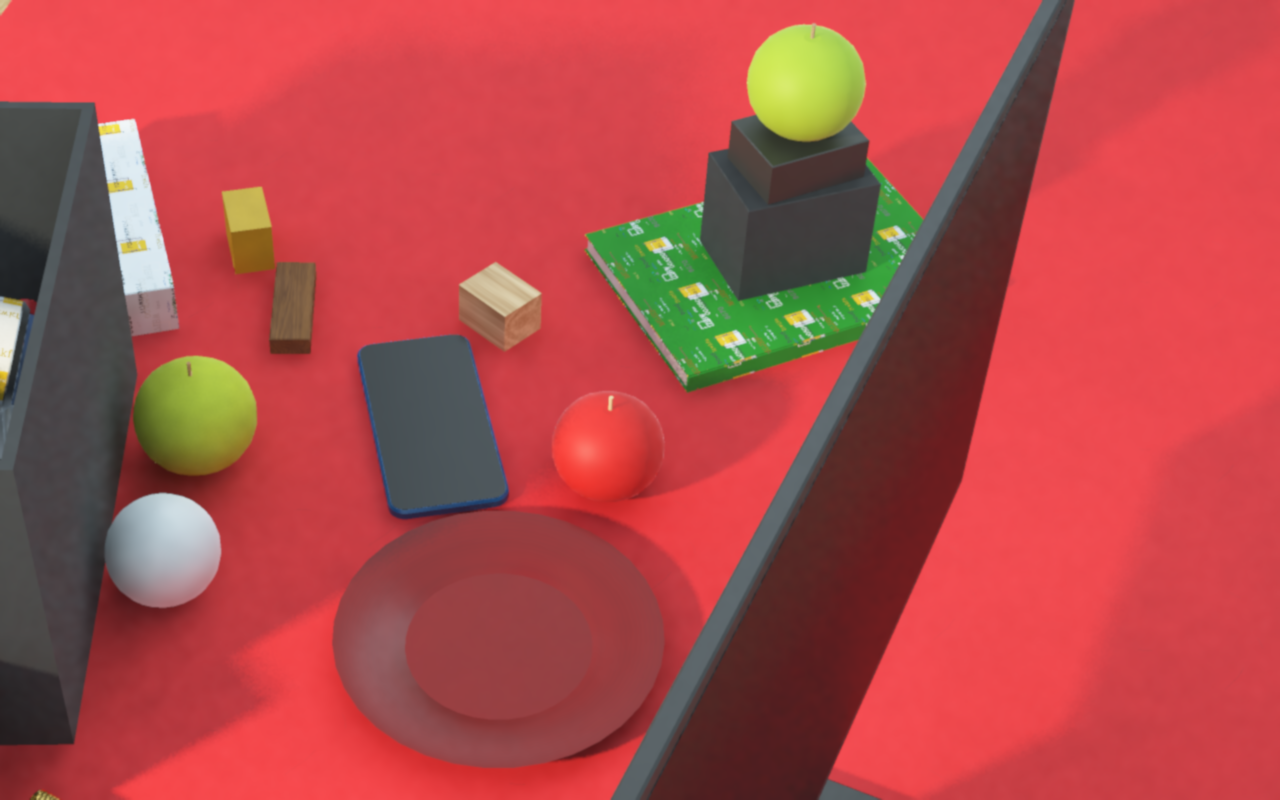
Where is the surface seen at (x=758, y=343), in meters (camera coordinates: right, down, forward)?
(0.080, -0.038, 1.403)

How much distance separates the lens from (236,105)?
5.208 ft

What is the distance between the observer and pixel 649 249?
1.468 meters

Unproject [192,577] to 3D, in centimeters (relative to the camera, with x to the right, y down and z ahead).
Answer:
(-25.8, 10.2, 119.5)

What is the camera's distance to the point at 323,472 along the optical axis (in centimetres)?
131.5

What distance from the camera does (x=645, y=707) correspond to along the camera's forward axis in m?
1.195

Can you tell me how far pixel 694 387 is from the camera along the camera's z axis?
4.545 feet

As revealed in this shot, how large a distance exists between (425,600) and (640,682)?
0.471 feet

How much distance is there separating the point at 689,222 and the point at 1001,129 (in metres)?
0.614

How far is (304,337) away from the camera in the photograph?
1383 millimetres

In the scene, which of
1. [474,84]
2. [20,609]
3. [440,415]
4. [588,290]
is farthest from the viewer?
[474,84]

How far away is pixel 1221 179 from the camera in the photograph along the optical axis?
5.211 ft

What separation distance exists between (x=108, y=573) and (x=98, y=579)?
0.055 feet

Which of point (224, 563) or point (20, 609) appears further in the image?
point (224, 563)

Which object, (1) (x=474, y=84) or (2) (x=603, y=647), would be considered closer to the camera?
(2) (x=603, y=647)

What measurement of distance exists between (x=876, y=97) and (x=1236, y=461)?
0.443 m

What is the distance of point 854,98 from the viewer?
53.04 inches
